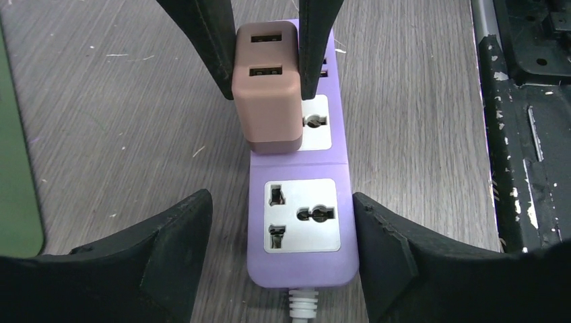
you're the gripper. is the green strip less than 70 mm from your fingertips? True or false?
false
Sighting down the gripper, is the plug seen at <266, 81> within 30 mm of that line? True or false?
false
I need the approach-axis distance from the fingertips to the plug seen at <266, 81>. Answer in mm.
9
